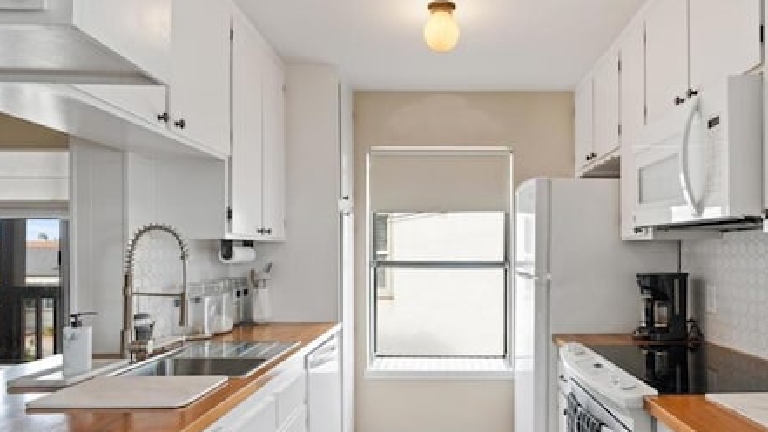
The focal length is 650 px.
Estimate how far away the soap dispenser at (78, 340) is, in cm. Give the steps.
Edges: (79, 312), (76, 376)
True size ≈ 19.4 cm
Size in pixels = √((79 − 76)² + (376 − 312)²) = 64 px
Distance = focal length × true size ÷ size in pixels = 650 × 19.4 ÷ 64 = 197.0 cm
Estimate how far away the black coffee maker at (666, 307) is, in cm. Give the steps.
Edges: (663, 272), (663, 342)
True size ≈ 32.4 cm
Size in pixels = 342 − 272 = 70 px
Distance = focal length × true size ÷ size in pixels = 650 × 32.4 ÷ 70 = 300.9 cm
